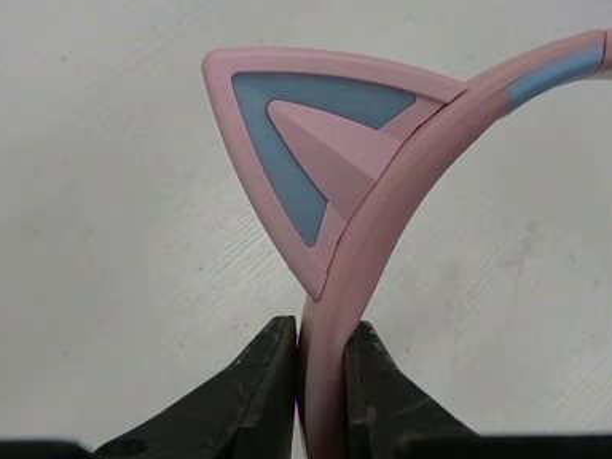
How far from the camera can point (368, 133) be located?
0.126 meters

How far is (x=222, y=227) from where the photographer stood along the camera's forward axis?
41.0cm

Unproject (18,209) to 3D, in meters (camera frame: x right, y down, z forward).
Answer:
(-0.179, -0.012, 0.405)

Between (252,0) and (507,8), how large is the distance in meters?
0.185

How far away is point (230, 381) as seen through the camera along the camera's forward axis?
101 millimetres

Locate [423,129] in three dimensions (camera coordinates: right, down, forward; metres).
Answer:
(0.024, -0.020, 0.127)

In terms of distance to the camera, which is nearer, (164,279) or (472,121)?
(472,121)

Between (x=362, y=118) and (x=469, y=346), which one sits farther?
(x=469, y=346)

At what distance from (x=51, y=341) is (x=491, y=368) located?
280mm

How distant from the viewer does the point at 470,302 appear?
1.346ft

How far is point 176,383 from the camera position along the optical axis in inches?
15.32

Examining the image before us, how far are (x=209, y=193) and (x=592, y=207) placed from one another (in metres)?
0.266

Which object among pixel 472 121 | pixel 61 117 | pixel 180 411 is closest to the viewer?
pixel 180 411

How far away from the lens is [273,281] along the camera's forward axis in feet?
1.330

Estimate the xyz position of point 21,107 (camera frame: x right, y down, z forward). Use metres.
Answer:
(-0.182, -0.078, 0.418)

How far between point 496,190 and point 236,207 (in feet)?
0.585

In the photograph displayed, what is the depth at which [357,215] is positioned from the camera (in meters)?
0.126

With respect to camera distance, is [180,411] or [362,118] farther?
[362,118]

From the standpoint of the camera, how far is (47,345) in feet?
1.278

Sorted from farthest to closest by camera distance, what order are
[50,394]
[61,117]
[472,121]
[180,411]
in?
[61,117] → [50,394] → [472,121] → [180,411]

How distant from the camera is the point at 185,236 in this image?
1.338 feet

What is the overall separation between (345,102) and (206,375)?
0.298m
